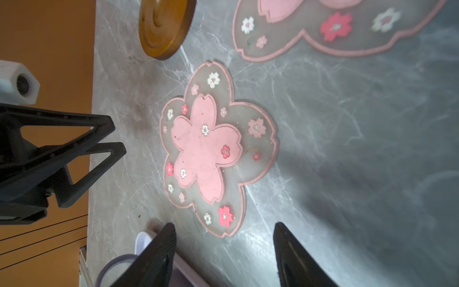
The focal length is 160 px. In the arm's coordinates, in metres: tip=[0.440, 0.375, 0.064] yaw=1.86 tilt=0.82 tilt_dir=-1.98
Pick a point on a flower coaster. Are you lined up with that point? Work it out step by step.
Flower coaster: pixel (220, 144)
Going straight down, the gripper lands at: (257, 207)
Gap right in the picture ≈ -0.036 m
Gap up in the picture ≈ 0.046 m
Picture right, in the arm's axes = (cos(yaw), sin(yaw)) = (cos(1.86), sin(1.86)) = (-0.285, 0.958)
Picture up, in the arm's axes = (-sin(yaw), cos(yaw)) = (-0.958, -0.285)
Move = gap right * picture right + gap up * picture up = -0.036 * (-0.285, 0.958) + 0.046 * (-0.958, -0.285) = (-0.034, -0.048) m
New position = tip + move = (0.440, 0.375) + (-0.034, -0.048) = (0.406, 0.327) m
Length of the move = sqrt((-0.034)^2 + (-0.048)^2) = 0.059 m
Lined up (within 0.02 m)? 0.059 >= 0.02, so no
